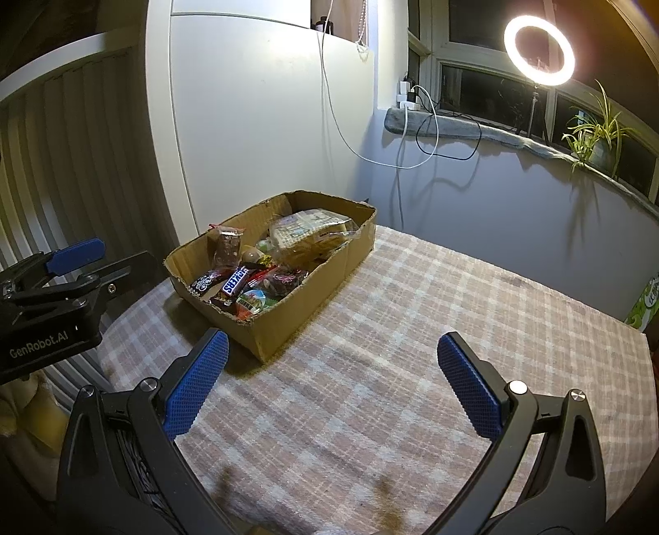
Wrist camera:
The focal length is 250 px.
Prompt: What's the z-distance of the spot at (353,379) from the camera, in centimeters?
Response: About 21.1 cm from the camera.

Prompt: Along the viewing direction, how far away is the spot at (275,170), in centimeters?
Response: Approximately 46.9 cm.

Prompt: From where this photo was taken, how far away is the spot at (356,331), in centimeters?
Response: That's 25.7 cm.

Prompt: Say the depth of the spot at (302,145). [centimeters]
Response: It's about 50.3 cm away.

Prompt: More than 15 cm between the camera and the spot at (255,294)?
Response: Yes.

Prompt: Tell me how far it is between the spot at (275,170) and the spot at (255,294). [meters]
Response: About 0.303 m.

